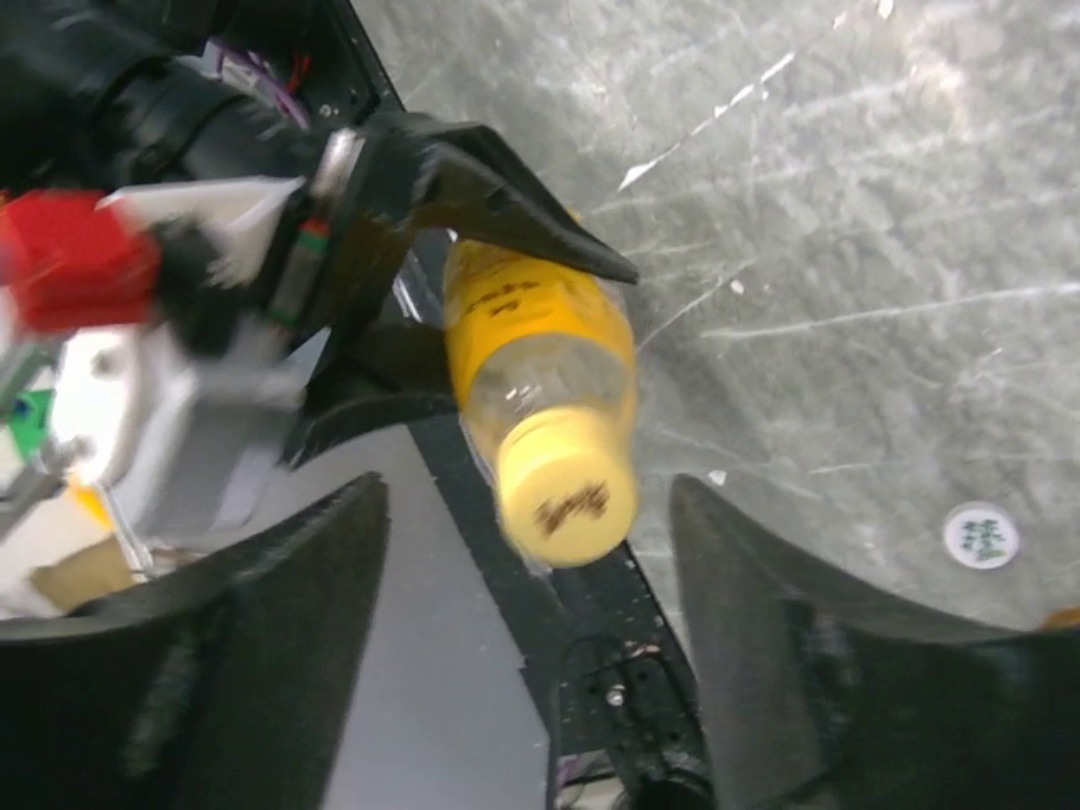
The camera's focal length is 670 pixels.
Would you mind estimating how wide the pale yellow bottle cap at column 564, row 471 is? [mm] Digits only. 29
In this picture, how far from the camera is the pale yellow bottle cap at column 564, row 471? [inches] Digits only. 5.3
